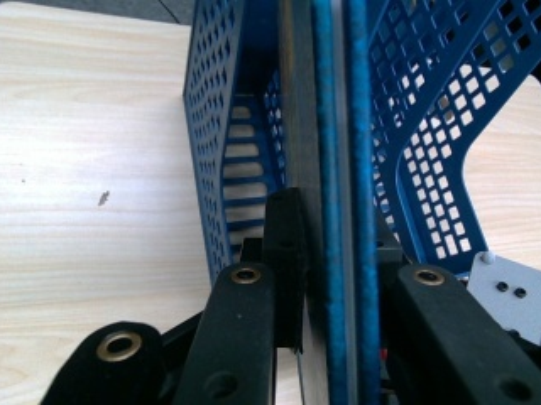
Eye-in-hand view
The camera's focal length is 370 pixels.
From the camera's viewpoint, is pixel column 188, row 152 closer in than pixel column 286, row 264? (Y/N) N
I need the depth offset of pixel column 119, row 39 relative to pixel column 12, row 179, please. No need to be exact. The difference in camera distance, pixel column 119, row 39 minus pixel column 12, row 179, is 8 cm.
Distance from camera to pixel column 174, row 237: does it exceed 20 cm? (Y/N) Y
Which is the more distant of pixel column 156, row 122 and pixel column 245, row 329? Comparing pixel column 156, row 122 with pixel column 245, row 329, the object at greater depth is pixel column 156, row 122.
Between pixel column 286, row 264 and pixel column 174, row 237, what's the distance? No need to be exact. The Euclidean distance from pixel column 286, row 264 to pixel column 174, row 237 measures 29 cm.
Estimate how far pixel column 188, row 152 lies from pixel column 119, row 39 in the physical scene. No need to be exact. Measured in 3D, the distance from pixel column 119, row 39 to pixel column 188, row 152 is 15 cm.
Pixel column 156, row 122 from pixel column 245, row 329, distance? No need to be exact. Pixel column 156, row 122 and pixel column 245, row 329 sit about 36 cm from each other.
